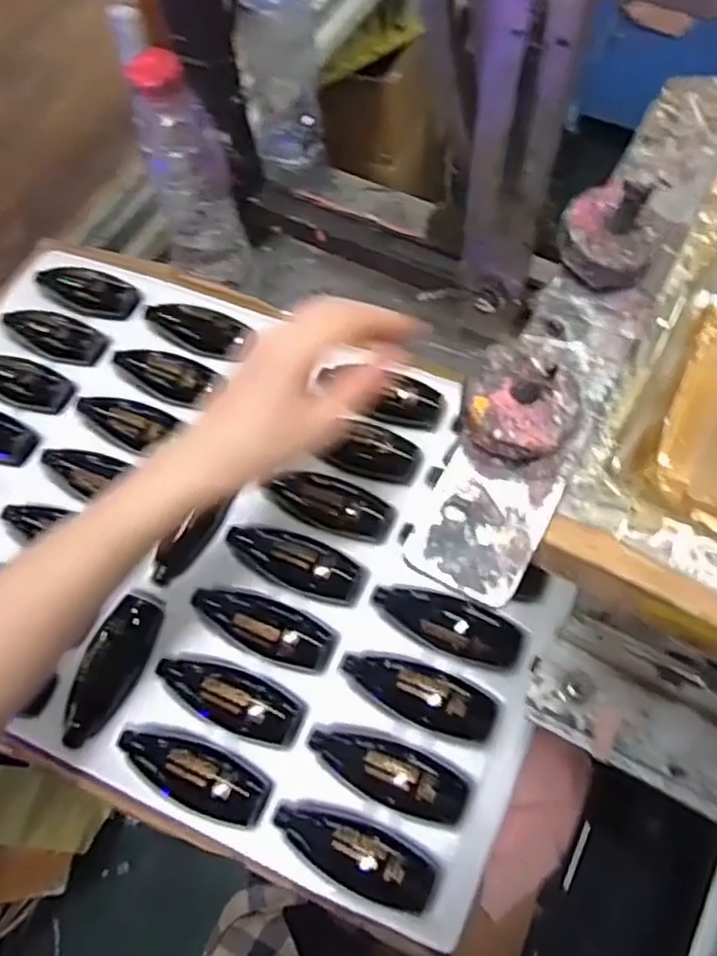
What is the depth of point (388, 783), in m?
0.439
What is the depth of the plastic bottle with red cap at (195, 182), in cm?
56.6
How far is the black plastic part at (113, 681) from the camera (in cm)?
46.8
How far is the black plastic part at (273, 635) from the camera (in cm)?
46.9
